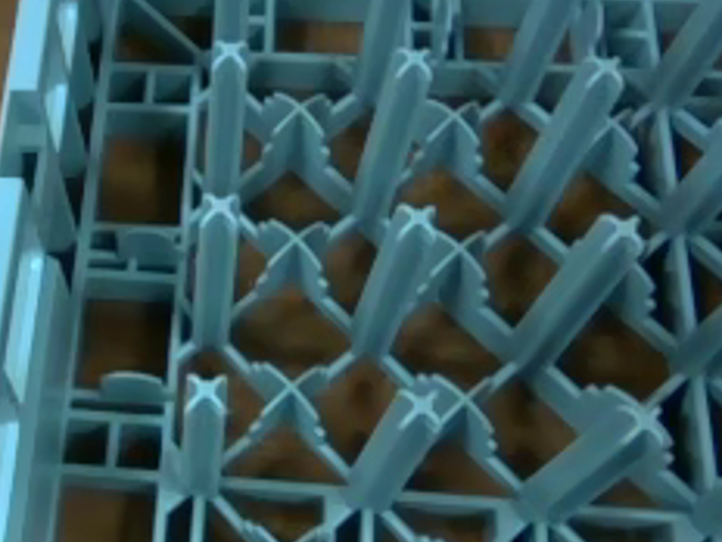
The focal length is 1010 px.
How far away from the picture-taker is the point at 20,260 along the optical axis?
0.867 feet

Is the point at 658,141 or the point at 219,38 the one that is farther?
the point at 658,141

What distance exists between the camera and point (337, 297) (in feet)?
1.178

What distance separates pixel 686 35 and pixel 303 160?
13.1 centimetres

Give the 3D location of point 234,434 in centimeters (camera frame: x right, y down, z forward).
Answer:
(-4.1, 5.3, 32.9)

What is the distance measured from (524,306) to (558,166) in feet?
0.172

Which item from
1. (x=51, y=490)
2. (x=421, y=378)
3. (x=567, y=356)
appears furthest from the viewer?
(x=567, y=356)

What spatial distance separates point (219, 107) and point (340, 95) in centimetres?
9.0

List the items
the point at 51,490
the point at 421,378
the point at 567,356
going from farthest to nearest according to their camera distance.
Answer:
1. the point at 567,356
2. the point at 421,378
3. the point at 51,490

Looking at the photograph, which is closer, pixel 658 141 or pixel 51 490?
pixel 51 490

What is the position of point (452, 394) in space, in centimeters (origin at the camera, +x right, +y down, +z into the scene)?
(2.6, 3.8, 32.3)

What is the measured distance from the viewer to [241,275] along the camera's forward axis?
36.2 centimetres

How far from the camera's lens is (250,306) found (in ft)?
1.141

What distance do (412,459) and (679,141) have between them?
17.1 cm

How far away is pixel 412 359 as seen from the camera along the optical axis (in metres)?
0.353

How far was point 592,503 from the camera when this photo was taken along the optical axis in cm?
33.3

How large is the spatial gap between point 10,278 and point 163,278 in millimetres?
96

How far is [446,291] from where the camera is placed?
0.359 m

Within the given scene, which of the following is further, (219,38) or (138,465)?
(219,38)

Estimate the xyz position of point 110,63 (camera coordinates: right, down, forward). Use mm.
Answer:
(-95, -79, 381)

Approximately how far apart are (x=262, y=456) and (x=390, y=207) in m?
0.098

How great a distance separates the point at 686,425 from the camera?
350 millimetres

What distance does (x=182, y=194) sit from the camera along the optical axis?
37.2cm
